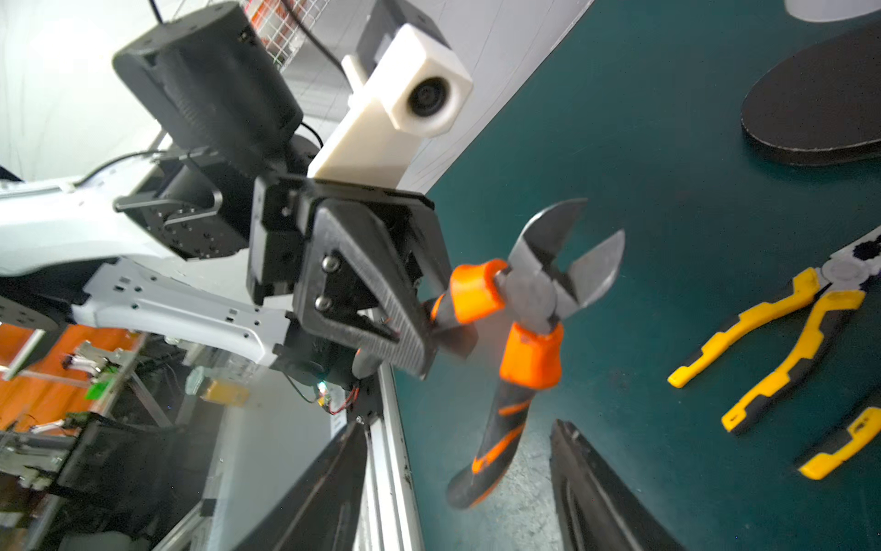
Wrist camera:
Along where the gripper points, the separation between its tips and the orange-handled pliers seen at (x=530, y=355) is 2.6 centimeters.
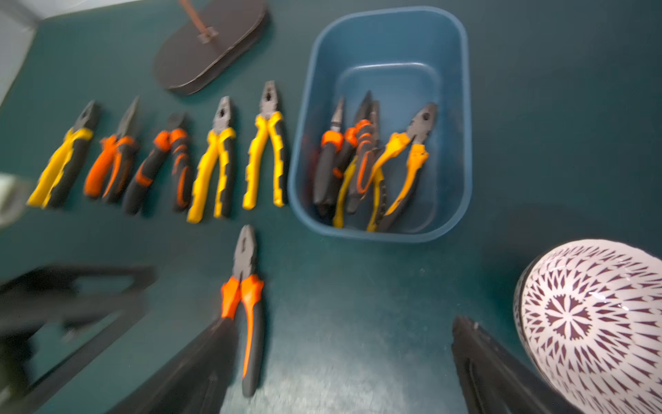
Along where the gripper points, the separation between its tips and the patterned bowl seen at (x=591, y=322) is 6.5 centimeters.
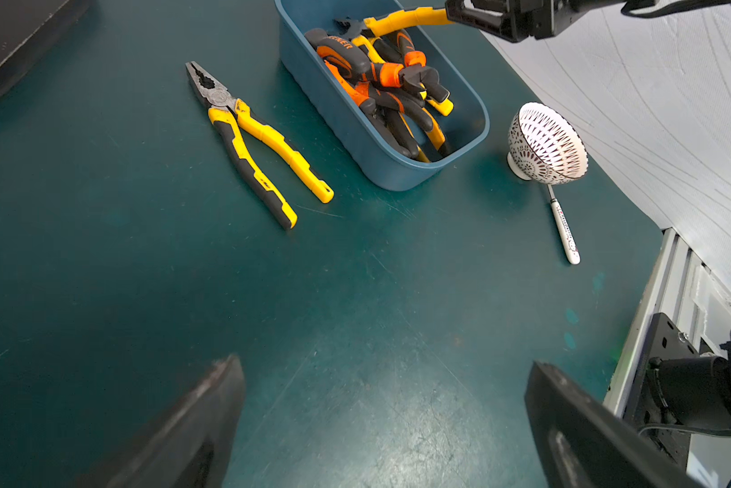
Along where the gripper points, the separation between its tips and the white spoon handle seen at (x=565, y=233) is 27.1 centimeters.
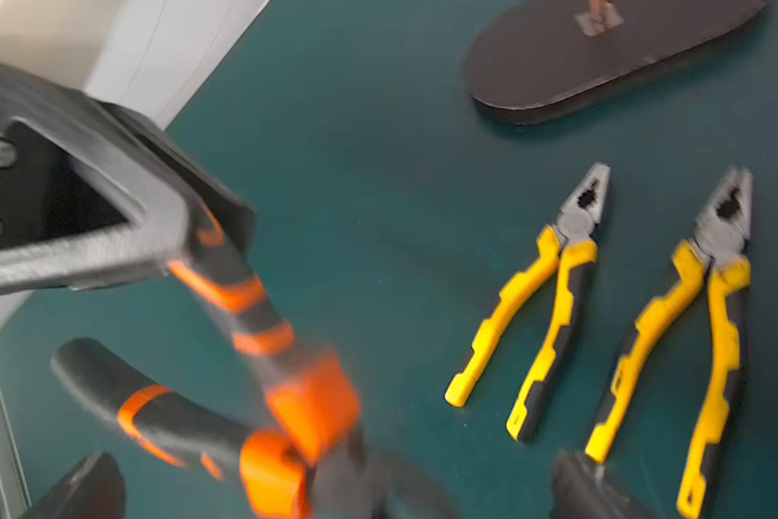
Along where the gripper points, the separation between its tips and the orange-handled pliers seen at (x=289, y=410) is 2.6 centimeters.
